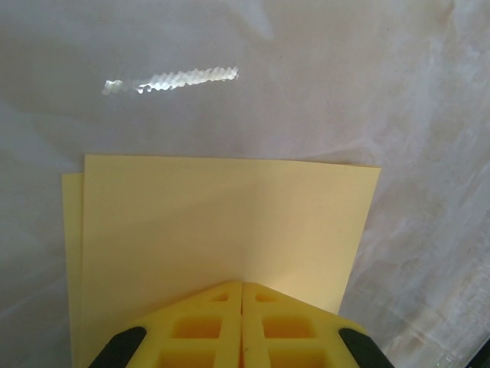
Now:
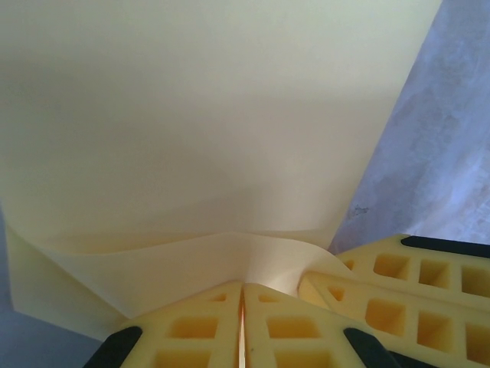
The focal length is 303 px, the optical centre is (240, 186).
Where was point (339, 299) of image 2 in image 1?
out of view
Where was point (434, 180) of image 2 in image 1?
[402, 303]
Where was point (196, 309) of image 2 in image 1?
moved
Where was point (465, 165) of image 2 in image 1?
[435, 276]
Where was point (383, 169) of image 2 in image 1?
hidden
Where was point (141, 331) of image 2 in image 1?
on the gripper
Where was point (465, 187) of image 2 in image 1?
[442, 288]
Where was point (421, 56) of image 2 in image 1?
[363, 249]
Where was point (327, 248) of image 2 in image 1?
out of view
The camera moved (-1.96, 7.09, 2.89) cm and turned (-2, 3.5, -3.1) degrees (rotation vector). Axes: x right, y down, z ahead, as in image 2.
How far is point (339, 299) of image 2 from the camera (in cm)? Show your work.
In image 1: out of view, so can't triangulate
Depth by eye ≈ 8.6 cm
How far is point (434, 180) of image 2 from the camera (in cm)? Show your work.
In image 1: (402, 303)
Lens distortion: small
With the camera's turn undone = (402, 303) rotated by (2, -3.5, 3.1) degrees = (371, 296)
Parallax in y = 296 - 180 = 116 px
Pixels from centre = 296 - 186 = 110 px
Depth = (focal length · move down - pixels from centre · move ahead) / parallax = (303 · 7.09 - 110 · 2.89) / 116 = (2148.27 - 317.9) / 116 = 1830.37 / 116 = 15.8 cm
